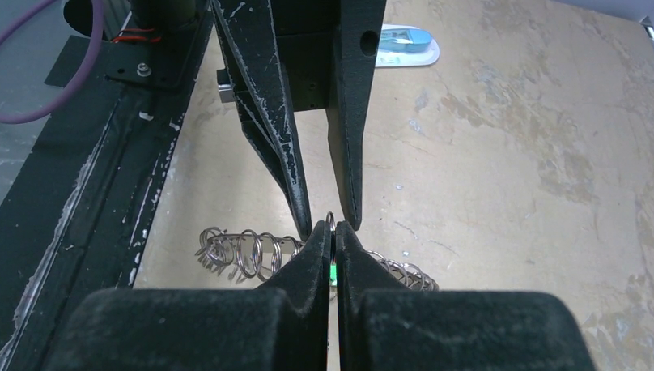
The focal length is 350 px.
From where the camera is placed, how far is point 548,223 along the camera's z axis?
38.0cm

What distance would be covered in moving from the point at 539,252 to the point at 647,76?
1.383 feet

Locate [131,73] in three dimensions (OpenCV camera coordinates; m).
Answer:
(-0.194, -0.112, 0.355)

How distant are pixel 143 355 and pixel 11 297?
0.32 m

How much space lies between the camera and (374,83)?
42.6cm

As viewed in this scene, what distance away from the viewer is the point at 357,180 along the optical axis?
0.503 feet

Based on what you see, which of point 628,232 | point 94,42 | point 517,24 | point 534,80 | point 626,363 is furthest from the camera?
point 517,24

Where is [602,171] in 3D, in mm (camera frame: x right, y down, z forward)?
(350, -18, 432)

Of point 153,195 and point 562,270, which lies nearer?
point 153,195

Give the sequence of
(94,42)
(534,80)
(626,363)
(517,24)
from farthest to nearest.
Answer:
(517,24), (534,80), (626,363), (94,42)

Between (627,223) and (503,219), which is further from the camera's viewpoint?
(627,223)

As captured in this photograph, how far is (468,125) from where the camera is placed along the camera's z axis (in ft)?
1.39

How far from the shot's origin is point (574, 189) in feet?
1.34

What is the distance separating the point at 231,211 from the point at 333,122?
0.616 feet

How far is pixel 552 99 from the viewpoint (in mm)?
476

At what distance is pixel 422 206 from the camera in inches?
14.18

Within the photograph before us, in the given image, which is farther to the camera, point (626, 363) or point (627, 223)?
point (627, 223)

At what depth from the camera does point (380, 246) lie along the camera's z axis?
0.33m

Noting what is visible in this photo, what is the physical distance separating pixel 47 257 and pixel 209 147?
156 mm

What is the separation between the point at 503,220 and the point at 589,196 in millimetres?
133

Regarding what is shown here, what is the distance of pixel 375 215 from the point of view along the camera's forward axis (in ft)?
1.13

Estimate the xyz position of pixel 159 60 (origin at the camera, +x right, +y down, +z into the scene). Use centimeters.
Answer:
(-17.4, -12.9, 36.9)
